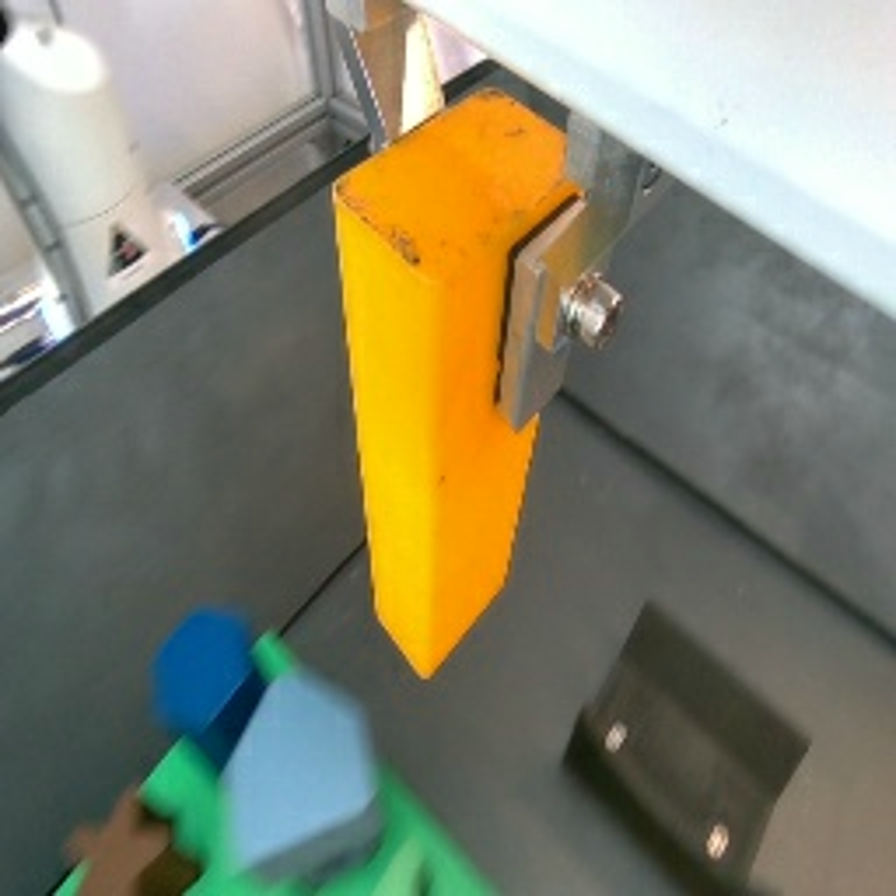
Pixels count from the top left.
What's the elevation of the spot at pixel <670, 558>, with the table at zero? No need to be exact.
Its height is 0 cm.

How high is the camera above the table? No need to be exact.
The camera is at 40 cm.

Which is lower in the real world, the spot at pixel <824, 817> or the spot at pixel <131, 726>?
It's the spot at pixel <824, 817>.

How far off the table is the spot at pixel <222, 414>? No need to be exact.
It's 11 cm up.

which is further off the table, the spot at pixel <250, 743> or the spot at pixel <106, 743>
The spot at pixel <250, 743> is higher.

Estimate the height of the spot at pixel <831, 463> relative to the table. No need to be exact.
Its height is 6 cm.

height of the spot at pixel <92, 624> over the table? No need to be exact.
Its height is 8 cm.

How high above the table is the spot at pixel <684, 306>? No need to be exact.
Its height is 9 cm.

